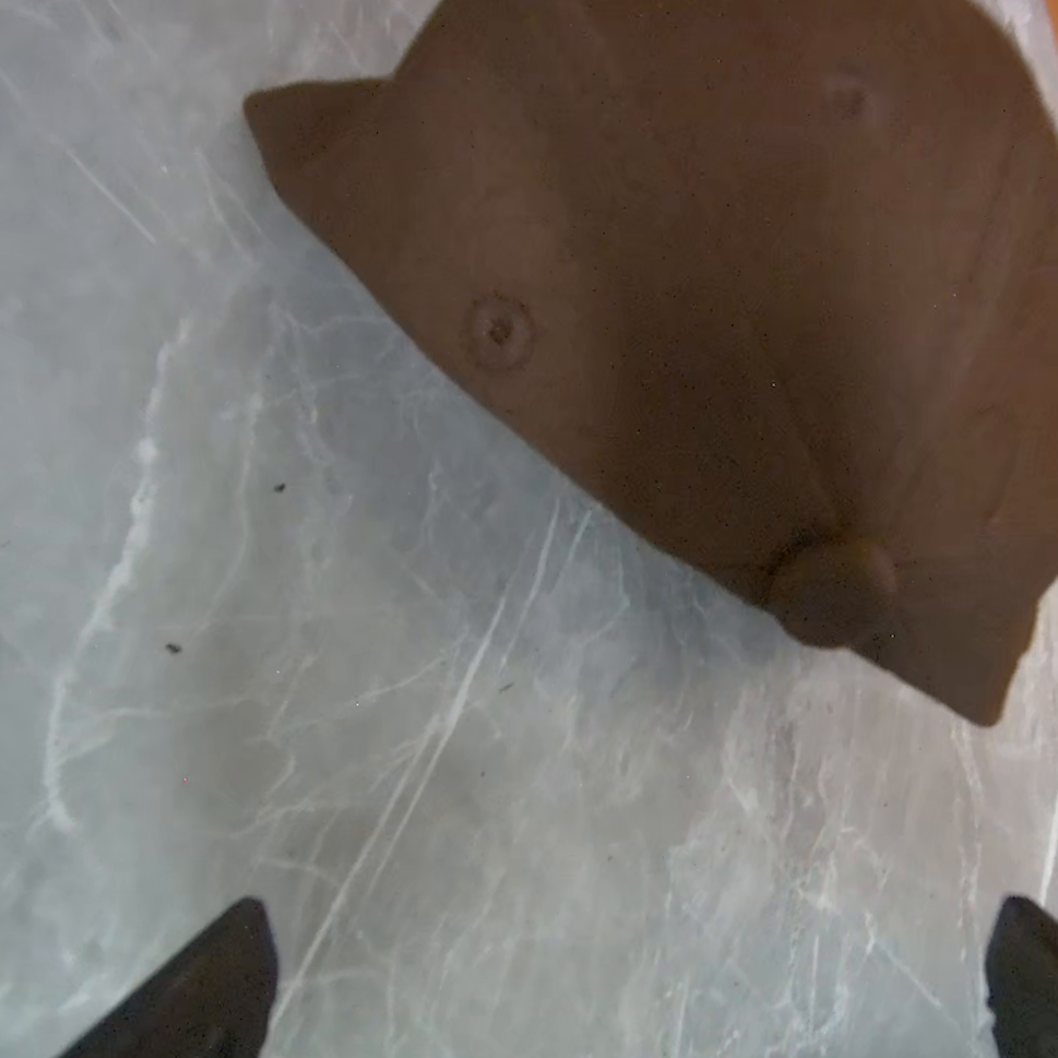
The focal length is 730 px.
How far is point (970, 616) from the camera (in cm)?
11.2
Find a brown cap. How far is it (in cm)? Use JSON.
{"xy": [694, 192], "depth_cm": 8.9}
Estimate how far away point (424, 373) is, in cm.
15.9
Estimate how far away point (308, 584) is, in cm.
14.2
